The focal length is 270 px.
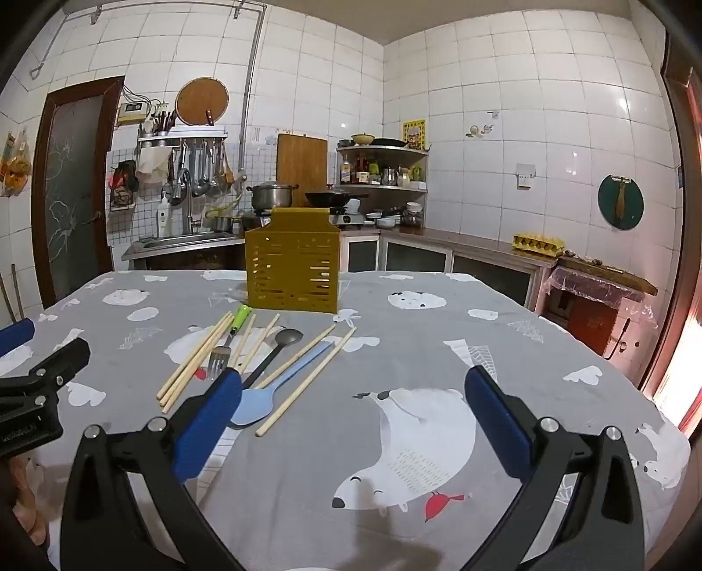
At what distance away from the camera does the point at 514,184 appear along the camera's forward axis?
1500 mm

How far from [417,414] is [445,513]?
103mm

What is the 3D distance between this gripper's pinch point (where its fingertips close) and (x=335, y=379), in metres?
0.153

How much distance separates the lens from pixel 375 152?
6.490ft

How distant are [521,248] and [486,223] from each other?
0.465 meters

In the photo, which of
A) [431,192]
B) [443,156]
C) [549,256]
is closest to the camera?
[549,256]

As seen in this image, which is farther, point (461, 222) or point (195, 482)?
point (461, 222)

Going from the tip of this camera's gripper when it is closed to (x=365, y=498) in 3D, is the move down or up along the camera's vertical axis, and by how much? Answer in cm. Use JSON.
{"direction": "down", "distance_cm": 10.1}

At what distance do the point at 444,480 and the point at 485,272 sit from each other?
1315 mm

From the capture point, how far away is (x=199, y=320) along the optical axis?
14.62 inches

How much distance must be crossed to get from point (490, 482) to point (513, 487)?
0.020m

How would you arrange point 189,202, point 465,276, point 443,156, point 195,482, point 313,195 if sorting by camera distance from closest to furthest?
point 195,482
point 465,276
point 189,202
point 313,195
point 443,156

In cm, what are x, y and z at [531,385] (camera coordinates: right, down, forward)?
(20.2, 11.0, 24.2)

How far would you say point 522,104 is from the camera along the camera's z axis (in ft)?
4.134

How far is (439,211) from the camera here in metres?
2.024

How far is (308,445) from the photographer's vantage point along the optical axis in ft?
0.601

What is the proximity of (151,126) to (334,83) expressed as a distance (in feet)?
4.969

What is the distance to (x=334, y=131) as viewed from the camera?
1.967m

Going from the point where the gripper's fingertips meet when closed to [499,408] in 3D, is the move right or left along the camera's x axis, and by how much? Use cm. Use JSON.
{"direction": "right", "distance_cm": 4.8}

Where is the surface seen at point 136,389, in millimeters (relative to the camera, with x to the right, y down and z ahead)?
(-225, 105, 201)

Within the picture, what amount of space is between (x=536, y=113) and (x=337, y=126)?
1569 mm

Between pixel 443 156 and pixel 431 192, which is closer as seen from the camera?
pixel 443 156

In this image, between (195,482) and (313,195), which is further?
(313,195)

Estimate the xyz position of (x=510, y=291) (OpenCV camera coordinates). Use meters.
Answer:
(0.791, 0.014, 1.189)

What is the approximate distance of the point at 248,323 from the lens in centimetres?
37.3

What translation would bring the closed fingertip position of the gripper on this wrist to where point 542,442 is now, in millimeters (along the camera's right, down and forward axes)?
(53, 7, -76)

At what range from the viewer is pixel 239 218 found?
1607 millimetres
